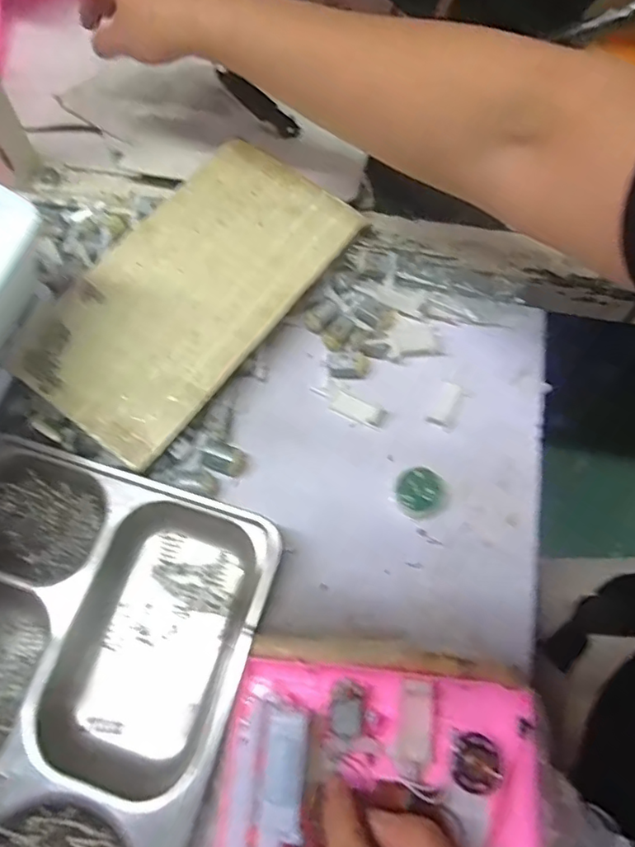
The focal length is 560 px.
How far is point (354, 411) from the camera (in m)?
0.428
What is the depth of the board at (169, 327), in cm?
42.6
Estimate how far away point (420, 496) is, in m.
0.391
